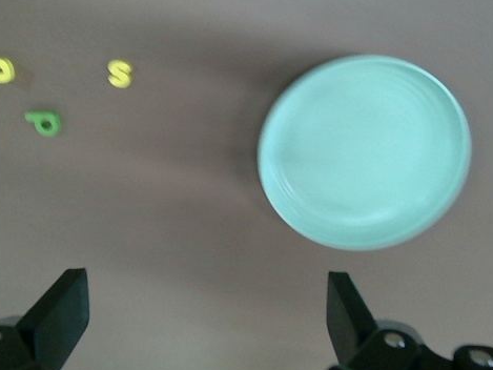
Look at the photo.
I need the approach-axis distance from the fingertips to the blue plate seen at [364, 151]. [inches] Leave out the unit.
9.8
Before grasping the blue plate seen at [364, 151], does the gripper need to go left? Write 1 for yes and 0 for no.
0
